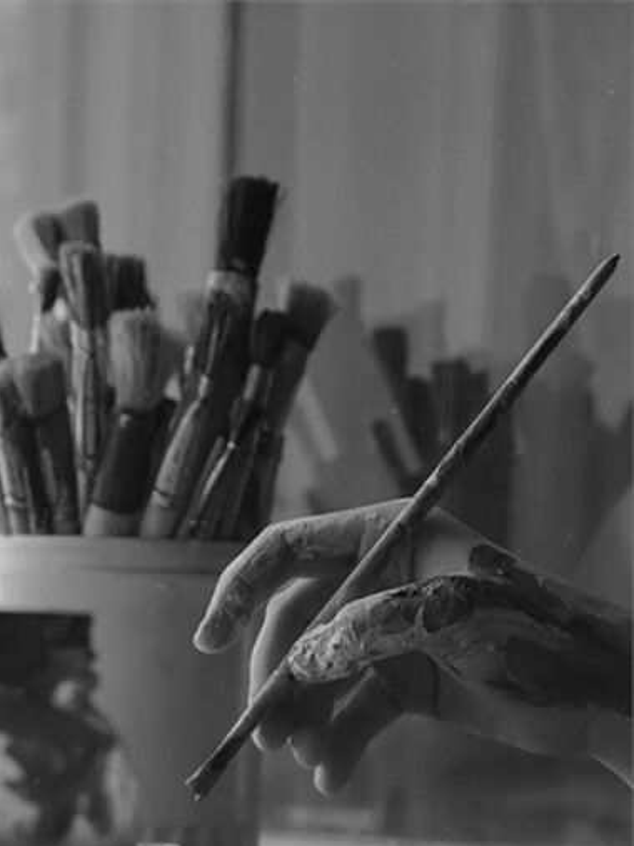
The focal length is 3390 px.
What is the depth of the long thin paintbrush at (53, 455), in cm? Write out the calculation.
Opposite edges: (31, 352), (76, 534)
Actual size across the view ≈ 10.4 cm
Size in the image = √((76 - 31)² + (534 - 352)²) = 187 px
Distance from the camera = focal length × actual size / size in the image = 3390 × 10.4 / 187 = 188.5 cm
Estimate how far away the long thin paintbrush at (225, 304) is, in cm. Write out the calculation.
Opposite edges: (236, 176), (188, 400)
Actual size across the view ≈ 13.1 cm
Size in the image = √((236 - 188)² + (400 - 176)²) = 229 px
Distance from the camera = focal length × actual size / size in the image = 3390 × 13.1 / 229 = 193.9 cm
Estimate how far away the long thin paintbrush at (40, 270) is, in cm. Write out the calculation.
Opposite edges: (26, 214), (45, 348)
Actual size across the view ≈ 8.3 cm
Size in the image = √((45 - 26)² + (348 - 214)²) = 135 px
Distance from the camera = focal length × actual size / size in the image = 3390 × 8.3 / 135 = 208.4 cm
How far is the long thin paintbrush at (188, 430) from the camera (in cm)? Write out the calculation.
Opposite edges: (232, 301), (162, 539)
Actual size across the view ≈ 13.7 cm
Size in the image = √((232 - 162)² + (539 - 301)²) = 248 px
Distance from the camera = focal length × actual size / size in the image = 3390 × 13.7 / 248 = 187.3 cm
